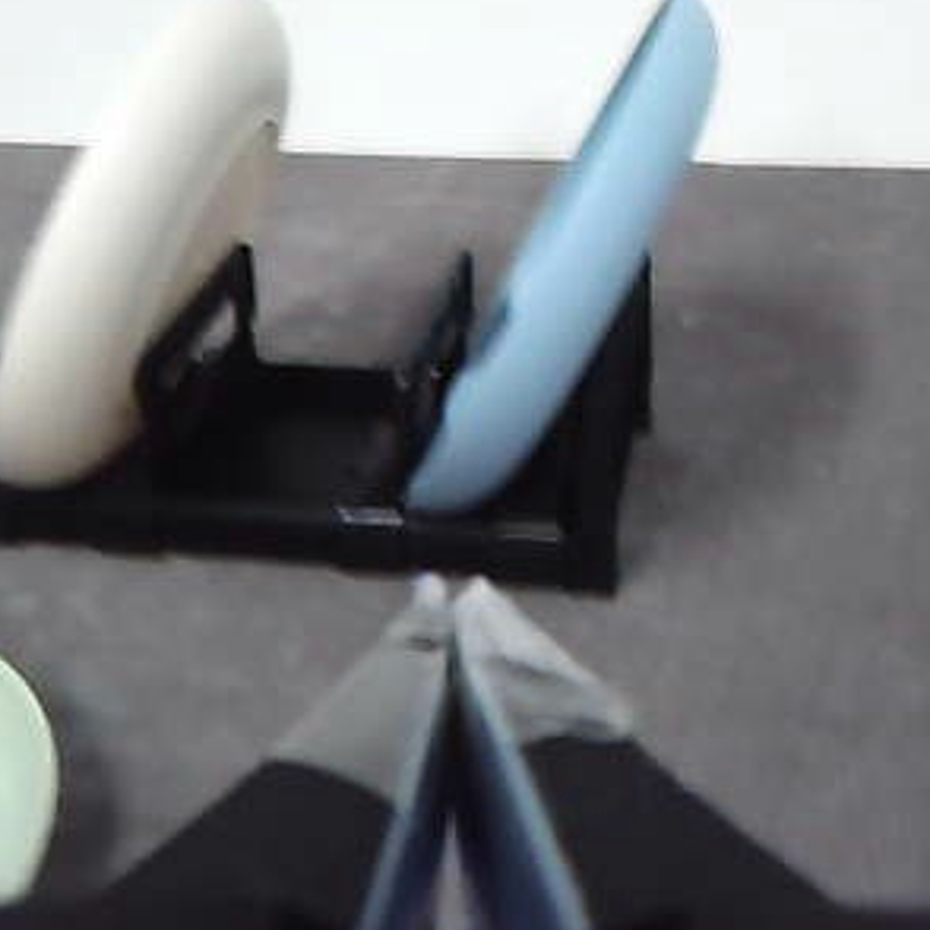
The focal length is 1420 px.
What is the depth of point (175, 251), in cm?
45.4
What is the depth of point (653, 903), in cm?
8.0
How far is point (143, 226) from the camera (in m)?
0.423
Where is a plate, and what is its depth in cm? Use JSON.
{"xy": [172, 175], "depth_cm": 42.5}
